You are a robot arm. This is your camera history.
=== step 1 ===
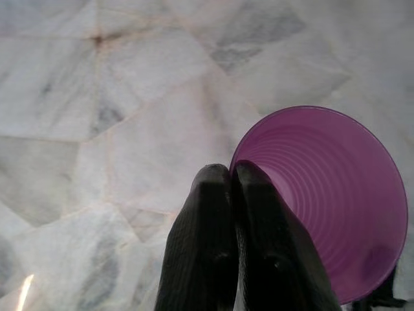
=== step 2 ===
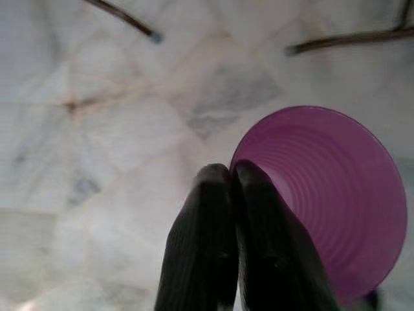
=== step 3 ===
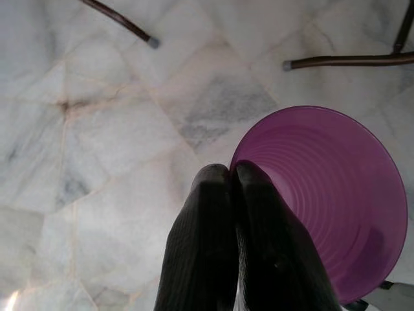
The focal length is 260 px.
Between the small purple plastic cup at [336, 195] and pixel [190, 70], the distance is 25.8 inches.
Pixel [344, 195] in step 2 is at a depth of 5.1 inches.
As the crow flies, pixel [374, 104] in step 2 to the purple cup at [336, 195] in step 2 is 30.1 inches.
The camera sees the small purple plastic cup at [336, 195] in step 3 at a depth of 5.3 inches.
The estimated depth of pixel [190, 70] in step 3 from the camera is 28.6 inches.
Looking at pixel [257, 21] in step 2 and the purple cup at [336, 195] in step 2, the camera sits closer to the purple cup at [336, 195] in step 2.
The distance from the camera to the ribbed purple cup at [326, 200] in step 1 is 5.4 inches.
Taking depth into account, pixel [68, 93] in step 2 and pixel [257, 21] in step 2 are 24.1 inches apart.
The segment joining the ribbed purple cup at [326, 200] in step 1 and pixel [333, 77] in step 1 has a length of 29.7 inches.
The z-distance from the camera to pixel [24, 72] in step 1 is 33.4 inches.
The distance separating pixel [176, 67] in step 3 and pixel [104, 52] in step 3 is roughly 9.3 inches.
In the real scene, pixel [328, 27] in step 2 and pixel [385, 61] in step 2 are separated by 7.6 inches, point to point.
